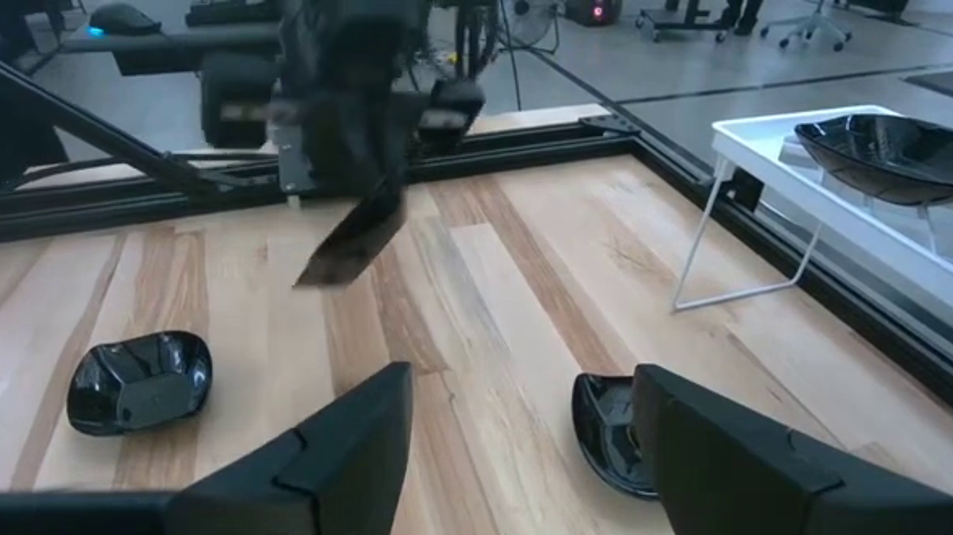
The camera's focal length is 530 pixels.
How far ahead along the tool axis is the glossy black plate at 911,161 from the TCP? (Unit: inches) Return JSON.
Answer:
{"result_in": 8.0}
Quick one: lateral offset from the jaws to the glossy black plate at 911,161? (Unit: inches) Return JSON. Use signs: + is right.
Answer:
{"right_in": 9.2}
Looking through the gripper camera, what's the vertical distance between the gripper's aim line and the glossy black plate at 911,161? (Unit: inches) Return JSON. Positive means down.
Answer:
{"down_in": -0.9}
